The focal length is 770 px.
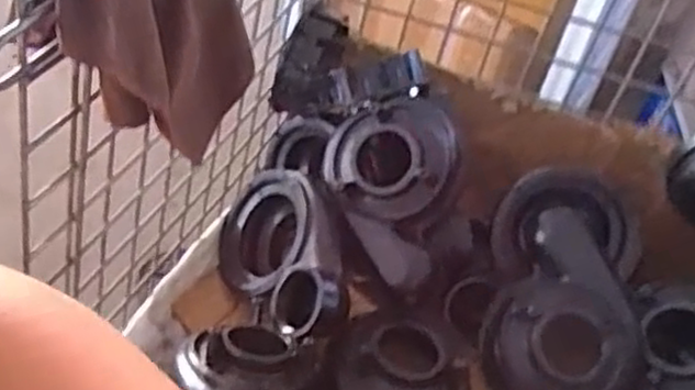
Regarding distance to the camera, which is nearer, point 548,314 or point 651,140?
point 548,314

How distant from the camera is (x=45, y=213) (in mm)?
483

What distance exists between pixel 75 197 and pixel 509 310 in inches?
18.94

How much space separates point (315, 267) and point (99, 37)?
1.450ft

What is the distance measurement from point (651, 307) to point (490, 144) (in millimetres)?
244

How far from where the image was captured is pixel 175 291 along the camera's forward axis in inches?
32.45

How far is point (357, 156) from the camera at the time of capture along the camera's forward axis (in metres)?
0.830

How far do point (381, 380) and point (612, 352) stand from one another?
0.221 metres

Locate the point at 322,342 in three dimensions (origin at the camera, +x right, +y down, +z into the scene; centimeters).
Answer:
(-2.8, 14.8, 78.1)

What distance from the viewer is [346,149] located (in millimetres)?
837

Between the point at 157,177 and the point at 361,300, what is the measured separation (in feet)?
1.081

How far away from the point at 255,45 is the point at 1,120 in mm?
942

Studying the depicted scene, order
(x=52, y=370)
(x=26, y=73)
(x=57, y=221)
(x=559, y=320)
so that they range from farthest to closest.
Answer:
(x=559, y=320), (x=57, y=221), (x=26, y=73), (x=52, y=370)

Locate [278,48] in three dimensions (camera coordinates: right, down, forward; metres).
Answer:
(-0.076, -0.155, 0.826)

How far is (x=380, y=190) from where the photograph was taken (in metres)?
0.822

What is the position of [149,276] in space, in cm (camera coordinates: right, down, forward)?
(-19.7, 8.1, 74.4)

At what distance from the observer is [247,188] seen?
89.9cm

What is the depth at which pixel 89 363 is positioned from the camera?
0.854 ft

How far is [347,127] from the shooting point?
2.805 ft

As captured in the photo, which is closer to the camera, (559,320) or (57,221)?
(57,221)

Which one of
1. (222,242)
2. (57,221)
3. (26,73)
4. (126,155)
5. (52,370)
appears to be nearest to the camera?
(52,370)

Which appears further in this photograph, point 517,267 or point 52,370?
point 517,267

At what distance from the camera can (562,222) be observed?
0.865 metres
